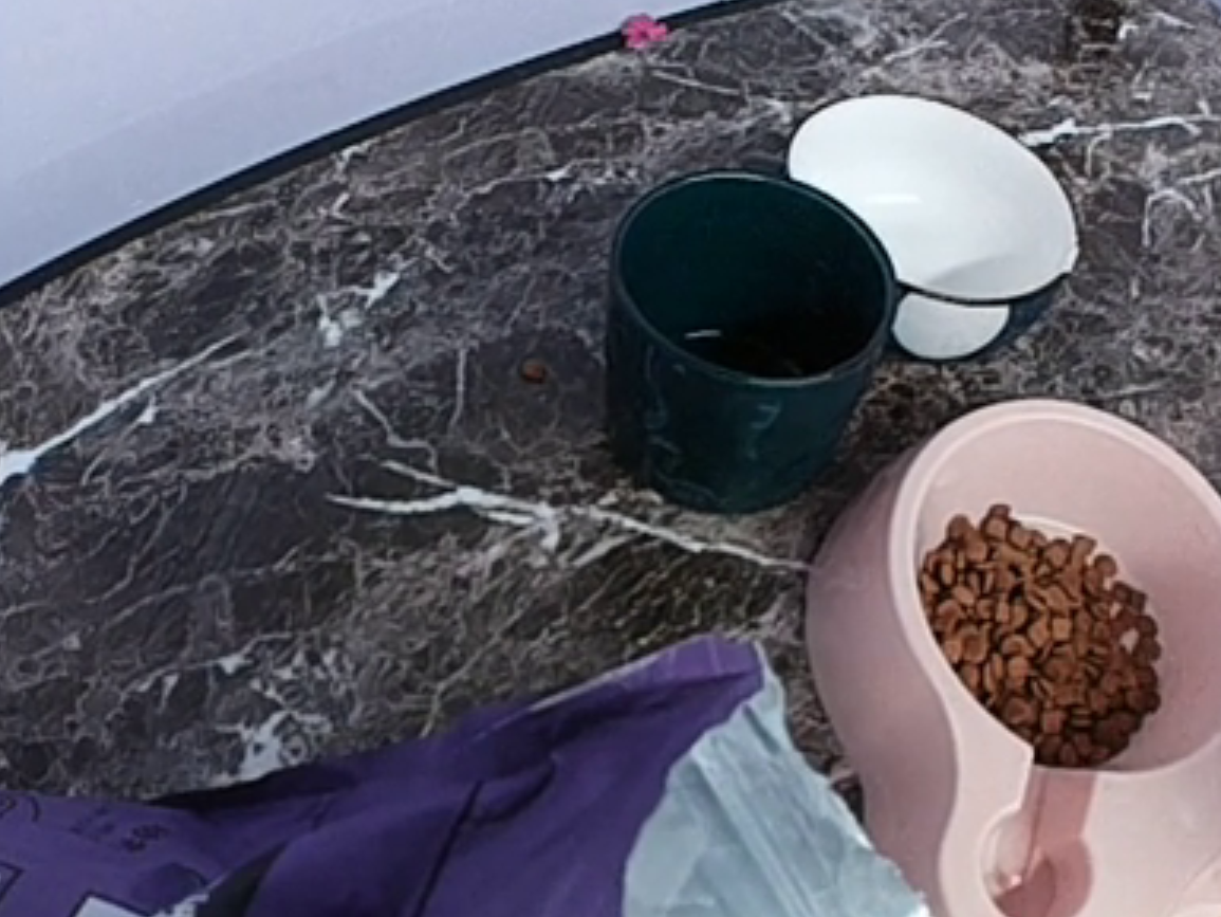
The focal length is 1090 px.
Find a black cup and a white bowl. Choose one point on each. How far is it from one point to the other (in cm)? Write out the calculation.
Black cup: at (750, 290), depth ≈ 36.3 cm
White bowl: at (978, 226), depth ≈ 38.5 cm
Difference in the image plane ≈ 10.6 cm
Depth difference = 38.5 - 36.3 = 2.2 cm
Total distance = sqrt(difference in the image plane^2 + depth difference^2) = sqrt(10.6^2 + 2.2^2) = 10.8 cm
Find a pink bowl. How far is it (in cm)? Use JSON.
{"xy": [1060, 877], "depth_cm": 27.4}
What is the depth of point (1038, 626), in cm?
32.6
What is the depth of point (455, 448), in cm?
38.5
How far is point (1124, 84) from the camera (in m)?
0.49
